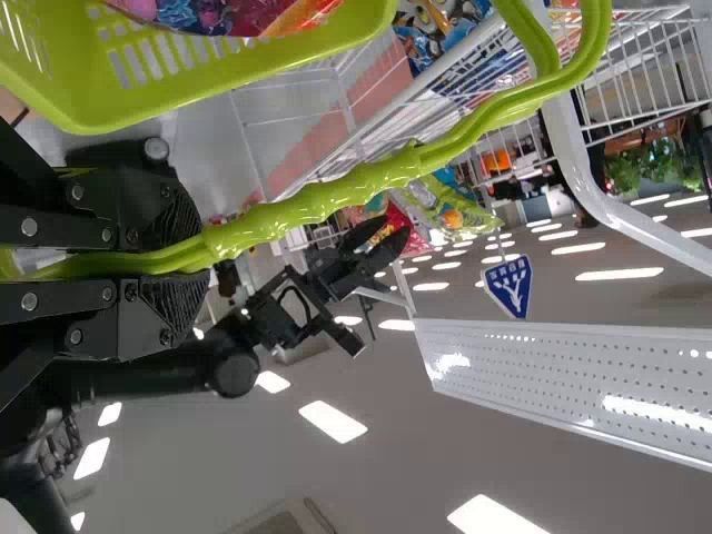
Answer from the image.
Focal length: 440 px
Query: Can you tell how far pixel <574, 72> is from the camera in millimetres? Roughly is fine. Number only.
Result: 163
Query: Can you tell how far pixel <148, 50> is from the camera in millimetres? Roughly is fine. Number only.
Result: 320
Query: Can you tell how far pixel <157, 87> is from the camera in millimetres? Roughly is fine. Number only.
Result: 329
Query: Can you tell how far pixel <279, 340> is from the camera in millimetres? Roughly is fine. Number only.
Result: 594
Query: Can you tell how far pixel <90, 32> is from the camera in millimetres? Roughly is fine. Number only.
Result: 302
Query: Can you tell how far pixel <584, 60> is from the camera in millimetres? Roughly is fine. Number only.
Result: 163
